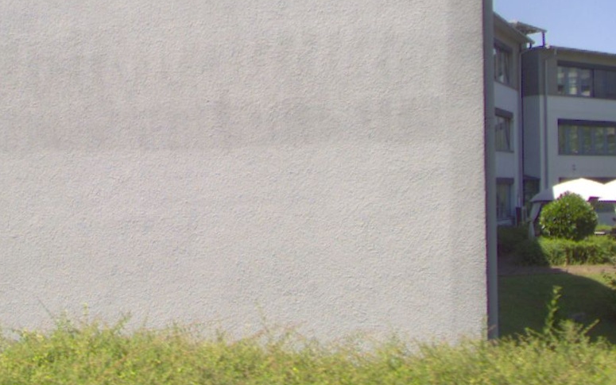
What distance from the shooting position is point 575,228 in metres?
26.5

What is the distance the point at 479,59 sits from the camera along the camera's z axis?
792 cm

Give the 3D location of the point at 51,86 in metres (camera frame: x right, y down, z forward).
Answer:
(-2.73, -1.09, 7.99)

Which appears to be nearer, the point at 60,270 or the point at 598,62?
the point at 60,270

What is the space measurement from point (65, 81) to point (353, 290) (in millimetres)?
3627

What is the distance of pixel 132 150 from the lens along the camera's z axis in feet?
26.2

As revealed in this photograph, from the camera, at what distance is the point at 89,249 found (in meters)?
7.99

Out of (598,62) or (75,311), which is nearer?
(75,311)

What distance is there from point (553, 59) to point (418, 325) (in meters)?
41.9

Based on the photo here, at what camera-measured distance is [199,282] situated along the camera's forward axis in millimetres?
7981

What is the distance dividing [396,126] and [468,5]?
1279mm

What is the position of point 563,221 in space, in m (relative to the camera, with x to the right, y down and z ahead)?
(7.69, 0.88, 26.61)

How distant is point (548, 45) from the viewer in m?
46.4

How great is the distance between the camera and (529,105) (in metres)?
47.1

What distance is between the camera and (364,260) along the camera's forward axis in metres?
7.97

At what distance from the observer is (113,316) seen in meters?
8.00

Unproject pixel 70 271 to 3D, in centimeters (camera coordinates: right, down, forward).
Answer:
(-251, 82, 799)

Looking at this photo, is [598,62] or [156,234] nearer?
[156,234]

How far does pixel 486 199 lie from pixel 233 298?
2.59m

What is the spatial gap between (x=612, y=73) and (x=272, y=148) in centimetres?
4724

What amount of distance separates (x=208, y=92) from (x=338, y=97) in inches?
51.0
